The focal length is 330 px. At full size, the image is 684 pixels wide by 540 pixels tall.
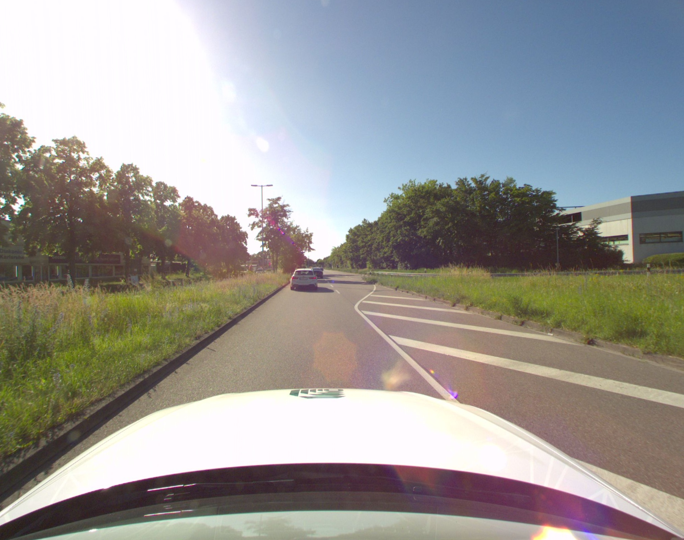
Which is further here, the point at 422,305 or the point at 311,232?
the point at 311,232

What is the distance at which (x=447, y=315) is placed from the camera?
10302 mm

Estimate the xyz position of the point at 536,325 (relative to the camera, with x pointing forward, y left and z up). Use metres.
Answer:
(8.35, -4.59, -1.31)

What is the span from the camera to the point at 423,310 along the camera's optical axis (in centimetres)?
1157

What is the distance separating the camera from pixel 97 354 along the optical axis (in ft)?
14.6

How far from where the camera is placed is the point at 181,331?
6.51 m

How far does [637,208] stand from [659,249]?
5037 mm

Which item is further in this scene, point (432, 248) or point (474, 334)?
point (432, 248)

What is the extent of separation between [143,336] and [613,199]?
5318cm

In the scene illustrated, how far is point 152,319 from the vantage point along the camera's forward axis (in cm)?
664

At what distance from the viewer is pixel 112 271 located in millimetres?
49649

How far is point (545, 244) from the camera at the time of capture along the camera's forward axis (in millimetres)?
40443

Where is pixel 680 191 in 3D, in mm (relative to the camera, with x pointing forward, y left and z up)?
(39159, -36363, 8428)

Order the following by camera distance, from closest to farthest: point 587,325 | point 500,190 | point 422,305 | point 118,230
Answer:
point 587,325
point 422,305
point 118,230
point 500,190

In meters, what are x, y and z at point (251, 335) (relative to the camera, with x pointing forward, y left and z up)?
(7.31, 2.09, -1.45)

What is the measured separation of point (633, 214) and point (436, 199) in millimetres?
21918

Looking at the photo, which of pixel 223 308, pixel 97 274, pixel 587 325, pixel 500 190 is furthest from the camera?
pixel 97 274

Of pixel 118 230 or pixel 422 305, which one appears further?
pixel 118 230

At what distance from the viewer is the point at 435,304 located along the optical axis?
43.2 ft

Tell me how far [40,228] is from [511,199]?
159 ft

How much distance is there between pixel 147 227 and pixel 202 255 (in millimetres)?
26870

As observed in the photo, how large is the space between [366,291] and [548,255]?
2801 centimetres

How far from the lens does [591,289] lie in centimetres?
1269
